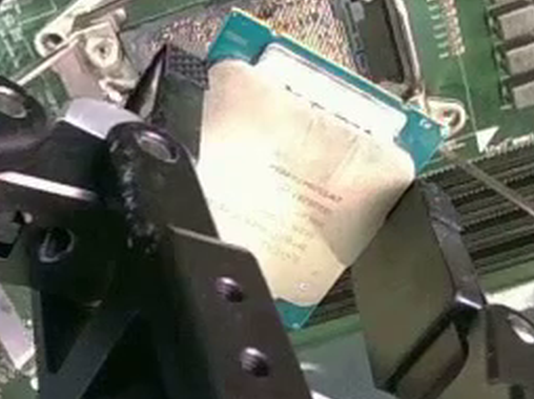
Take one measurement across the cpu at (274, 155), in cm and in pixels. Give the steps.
Real span ≈ 3.9 cm
Endpoints: (202, 100), (374, 232)
Span in pixels = √((374 - 202)² + (232 - 100)²) = 217 px
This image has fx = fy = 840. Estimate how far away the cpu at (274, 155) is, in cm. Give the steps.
Distance = focal length · real span / span in pixels = 840 · 3.9 / 217 = 15.1 cm
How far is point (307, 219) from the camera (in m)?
0.148
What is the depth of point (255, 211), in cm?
14.5
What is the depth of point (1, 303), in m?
0.259
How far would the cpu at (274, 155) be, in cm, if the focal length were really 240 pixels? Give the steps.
Distance = focal length · real span / span in pixels = 240 · 3.9 / 217 = 4.3 cm
